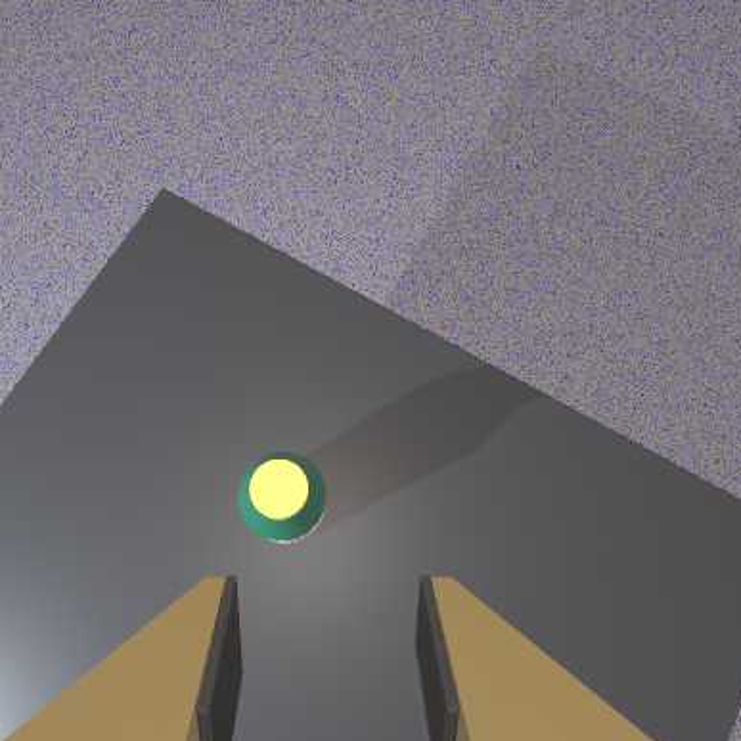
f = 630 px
> What's the left-right separation from the fingertips to the bottle located at (282, 496), in centimeters?
left 2.4 cm
> Which way should I jog the tool to line it up with pixel (8, 450), left or right?
left
> depth from camera for the bottle located at (282, 496)
(in centimeters)
roughly 32.3 cm
> Give the depth of pixel (8, 450) relative to the camera. (in centimeters)
roughly 44.3 cm
